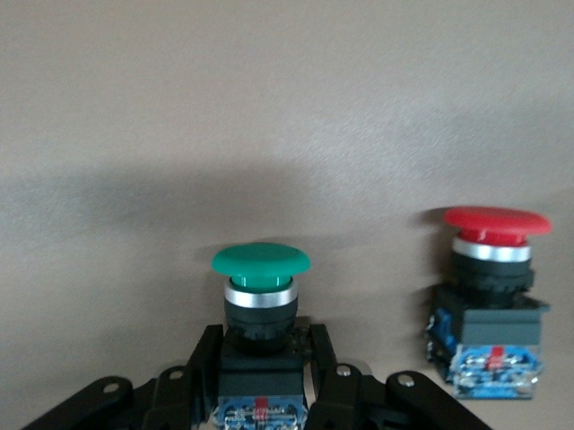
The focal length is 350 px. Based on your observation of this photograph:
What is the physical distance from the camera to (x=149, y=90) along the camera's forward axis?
15.2 cm

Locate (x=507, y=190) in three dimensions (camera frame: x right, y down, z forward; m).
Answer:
(0.102, -0.012, 0.161)

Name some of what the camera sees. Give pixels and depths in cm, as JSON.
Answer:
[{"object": "red-capped button", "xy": [489, 296], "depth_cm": 13.9}, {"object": "green-capped button", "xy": [261, 296], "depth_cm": 12.6}]

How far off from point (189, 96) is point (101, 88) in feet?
0.127

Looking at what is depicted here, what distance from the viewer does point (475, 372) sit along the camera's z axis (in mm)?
140

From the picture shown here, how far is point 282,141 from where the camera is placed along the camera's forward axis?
0.512ft

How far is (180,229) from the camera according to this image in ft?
0.523

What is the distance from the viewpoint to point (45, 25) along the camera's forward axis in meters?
0.148

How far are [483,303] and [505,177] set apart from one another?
0.061 metres

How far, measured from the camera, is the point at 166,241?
0.160 m

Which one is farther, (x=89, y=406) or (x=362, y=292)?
(x=362, y=292)

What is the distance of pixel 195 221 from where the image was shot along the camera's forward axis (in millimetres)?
159

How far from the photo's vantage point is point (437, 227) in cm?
16.2

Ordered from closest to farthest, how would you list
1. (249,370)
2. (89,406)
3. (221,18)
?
(89,406) → (249,370) → (221,18)

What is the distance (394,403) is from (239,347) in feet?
0.192

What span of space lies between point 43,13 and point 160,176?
84 mm

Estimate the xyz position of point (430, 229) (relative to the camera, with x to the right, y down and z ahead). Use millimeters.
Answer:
(66, 6, 162)

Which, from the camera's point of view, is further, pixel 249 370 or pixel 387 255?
pixel 387 255
